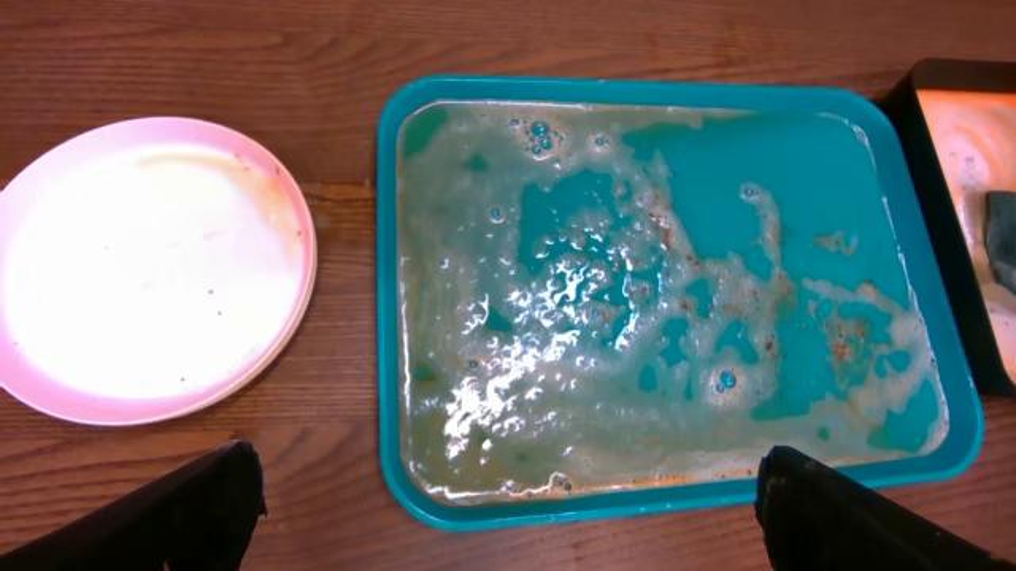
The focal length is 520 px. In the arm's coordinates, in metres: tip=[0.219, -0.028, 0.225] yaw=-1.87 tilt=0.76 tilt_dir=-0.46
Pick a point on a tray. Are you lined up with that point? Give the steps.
Tray: pixel (810, 159)
Going straight down, the gripper lands at: (448, 448)
Gap right in the picture ~ 0.278 m
Gap up in the picture ~ 0.224 m
Picture right, in the arm's axes = (cos(yaw), sin(yaw)) = (cos(-1.87), sin(-1.87)) = (-0.295, -0.956)
Picture up, in the arm's axes = (-sin(yaw), cos(yaw)) = (0.956, -0.295)
Move = gap right * picture right + gap up * picture up = 0.278 * (-0.295, -0.956) + 0.224 * (0.956, -0.295) = (0.132, -0.332) m
Target = tip + move = (0.219, -0.028) + (0.132, -0.332) = (0.351, -0.360) m
Distance to move = sqrt(0.132**2 + (-0.332)**2) = 0.357 m
Lined up (within 0.02 m)? 0.357 >= 0.02, so no
